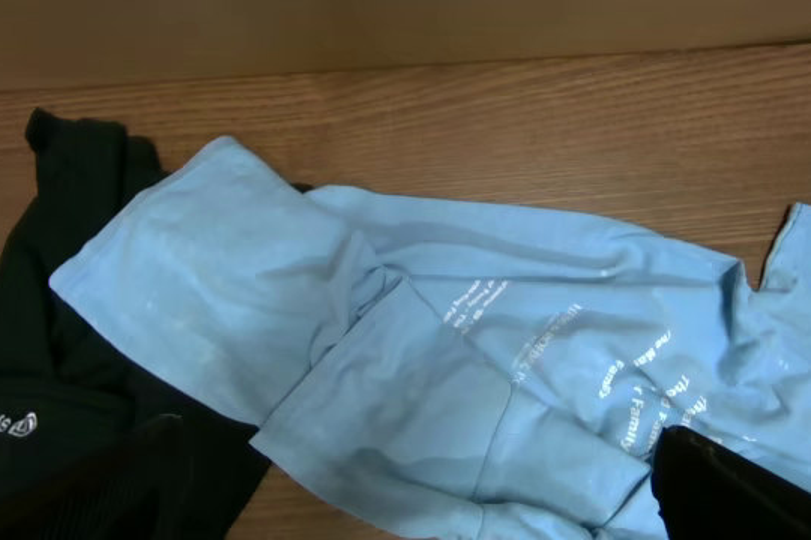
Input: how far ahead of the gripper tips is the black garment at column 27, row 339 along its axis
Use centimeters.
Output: 21.4 cm
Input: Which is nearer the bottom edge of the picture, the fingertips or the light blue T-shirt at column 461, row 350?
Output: the fingertips
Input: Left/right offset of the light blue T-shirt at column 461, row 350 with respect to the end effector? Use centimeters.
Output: right 2.8 cm
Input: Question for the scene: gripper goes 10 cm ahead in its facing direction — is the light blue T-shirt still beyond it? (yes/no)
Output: yes
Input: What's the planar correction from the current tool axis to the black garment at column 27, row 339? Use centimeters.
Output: left 28.0 cm / down 12.2 cm
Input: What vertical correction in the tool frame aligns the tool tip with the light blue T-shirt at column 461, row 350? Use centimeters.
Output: down 14.0 cm
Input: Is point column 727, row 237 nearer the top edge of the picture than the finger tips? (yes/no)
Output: yes
